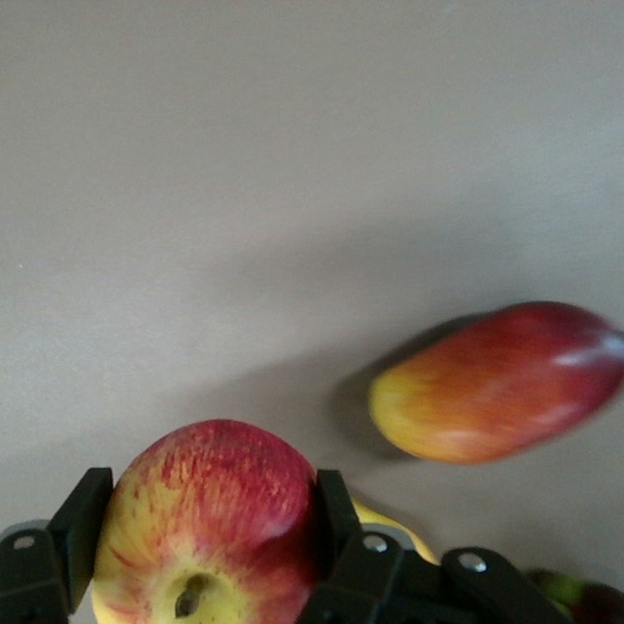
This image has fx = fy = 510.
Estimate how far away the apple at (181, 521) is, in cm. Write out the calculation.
Physical span ≈ 5.6 cm
Edge pixels: (104, 521), (315, 521)
Span in pixels = 315 - 104 = 211 px
Depth = focal length · physical span / span in pixels = 510 · 5.6 / 211 = 13.5 cm
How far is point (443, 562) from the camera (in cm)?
11.2
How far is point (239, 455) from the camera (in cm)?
13.7
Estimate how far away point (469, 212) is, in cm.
27.5
